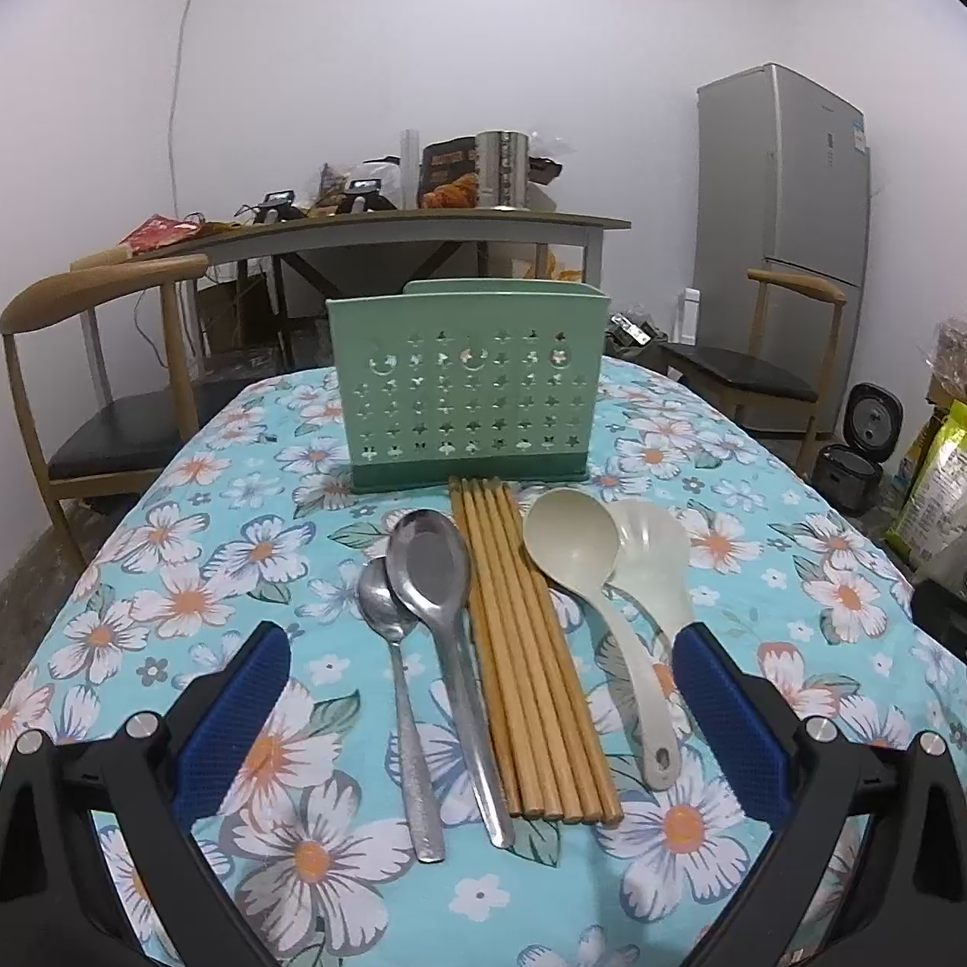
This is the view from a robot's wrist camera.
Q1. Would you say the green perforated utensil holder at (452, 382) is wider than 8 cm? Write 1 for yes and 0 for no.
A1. 1

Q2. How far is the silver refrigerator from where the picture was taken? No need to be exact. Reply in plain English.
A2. About 110 cm.

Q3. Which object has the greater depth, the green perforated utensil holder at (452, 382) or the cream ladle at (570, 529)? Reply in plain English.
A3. The farther one is the green perforated utensil holder.

